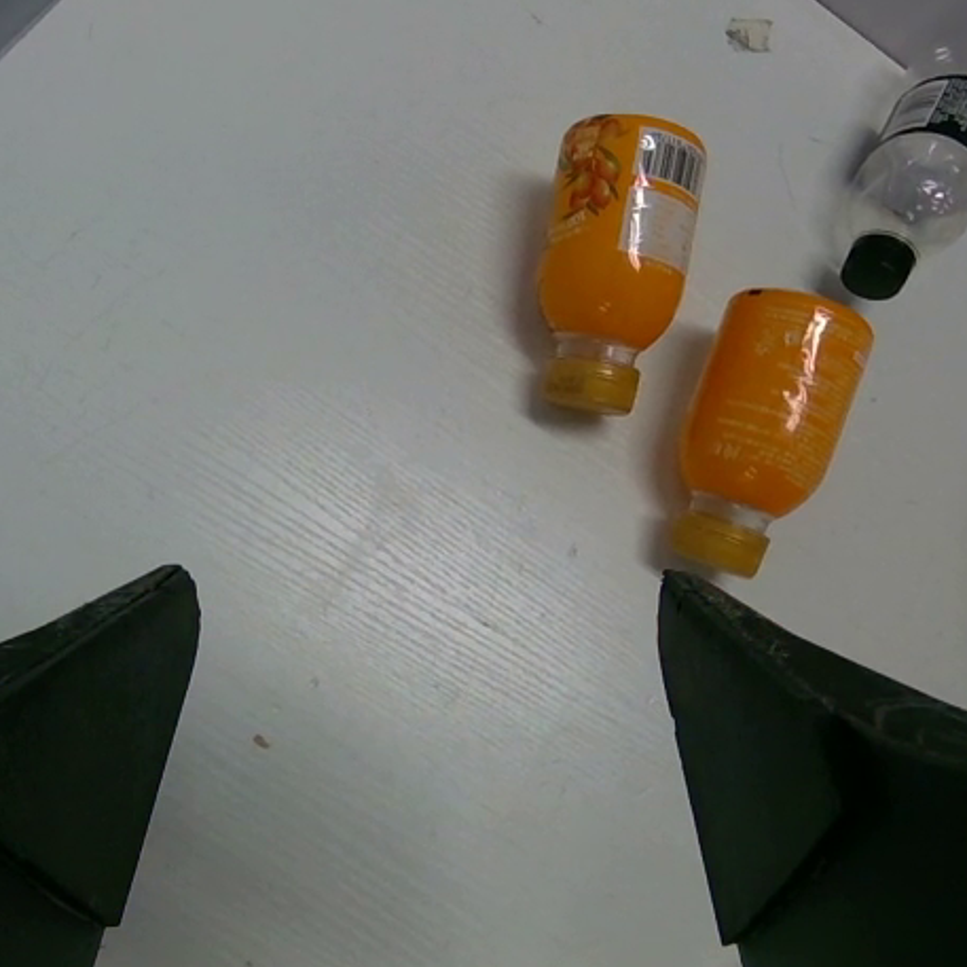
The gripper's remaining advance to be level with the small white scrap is 39.9 cm.
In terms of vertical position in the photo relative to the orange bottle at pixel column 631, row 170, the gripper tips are further down.
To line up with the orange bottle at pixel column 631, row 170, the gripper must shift right.
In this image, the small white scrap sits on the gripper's right.
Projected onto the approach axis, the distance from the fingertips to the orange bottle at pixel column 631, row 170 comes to 22.8 cm.
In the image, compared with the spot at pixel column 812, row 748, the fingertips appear higher.
